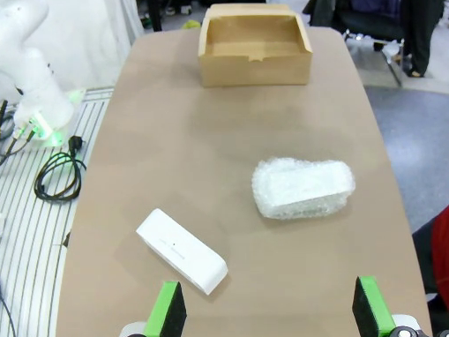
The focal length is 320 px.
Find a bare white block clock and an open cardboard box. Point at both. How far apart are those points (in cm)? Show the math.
Bare white block clock: pixel (182, 250), depth ~ 41.7 cm
Open cardboard box: pixel (254, 45), depth ~ 78.5 cm
Difference in the image plane ~ 47.9 cm
Depth difference = 78.5 - 41.7 = 36.8 cm
Distance = sqrt(difference in the image plane**2 + depth difference**2) = sqrt(47.9**2 + 36.8**2) = 60.4 cm
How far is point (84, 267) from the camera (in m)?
0.468
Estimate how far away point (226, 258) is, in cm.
49.0
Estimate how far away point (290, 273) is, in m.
0.479
